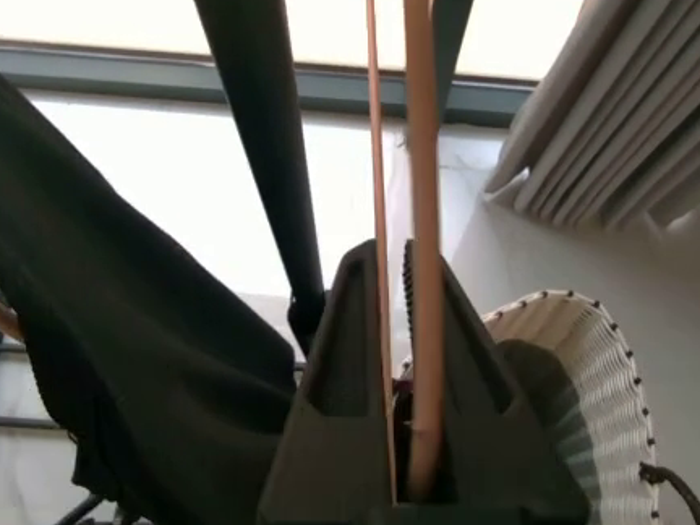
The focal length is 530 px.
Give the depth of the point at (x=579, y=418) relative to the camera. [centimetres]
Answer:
Roughly 69.4 cm
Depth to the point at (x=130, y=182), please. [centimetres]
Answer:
Roughly 112.6 cm
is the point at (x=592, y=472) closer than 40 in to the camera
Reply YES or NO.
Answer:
YES
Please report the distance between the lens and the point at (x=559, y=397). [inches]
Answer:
Roughly 28.7 in
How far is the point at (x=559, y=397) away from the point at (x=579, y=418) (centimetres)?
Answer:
Roughly 4.1 cm
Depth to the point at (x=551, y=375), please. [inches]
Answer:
Roughly 28.9 in
